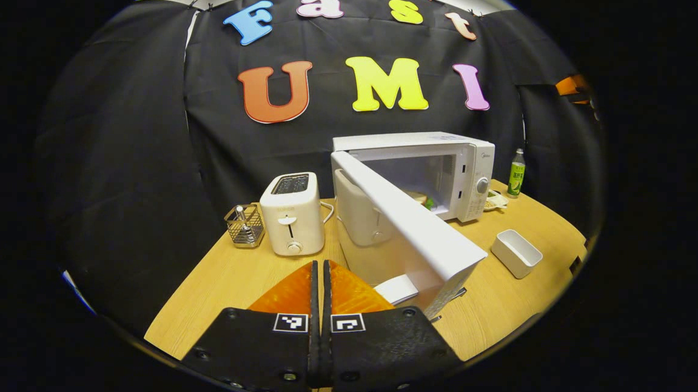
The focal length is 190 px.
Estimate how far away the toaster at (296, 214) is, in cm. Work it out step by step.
Real span ≈ 11.4 cm
Edges: (263, 219), (319, 211)
Apparent span = sqrt((319 - 263)^2 + (219 - 211)^2) = 57 px
Distance from the camera = focal length * real span / apparent span = 190 * 11.4 / 57 = 38.0 cm
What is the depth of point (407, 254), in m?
0.10
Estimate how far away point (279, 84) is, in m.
0.66
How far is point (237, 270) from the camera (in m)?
0.34
